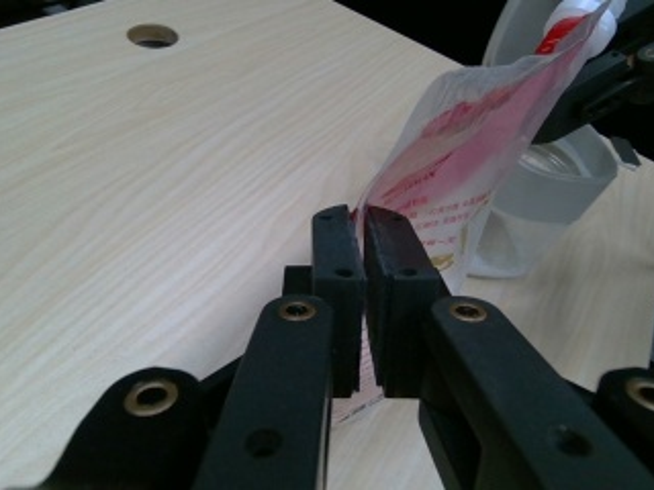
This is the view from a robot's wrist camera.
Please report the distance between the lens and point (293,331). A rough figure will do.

7 centimetres

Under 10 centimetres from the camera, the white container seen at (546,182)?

no

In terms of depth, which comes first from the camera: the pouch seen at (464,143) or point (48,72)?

the pouch seen at (464,143)

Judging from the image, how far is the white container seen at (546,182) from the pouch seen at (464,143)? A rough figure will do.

15 centimetres

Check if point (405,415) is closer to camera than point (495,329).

no

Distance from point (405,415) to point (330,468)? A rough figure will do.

5 centimetres

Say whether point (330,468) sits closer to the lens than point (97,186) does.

yes

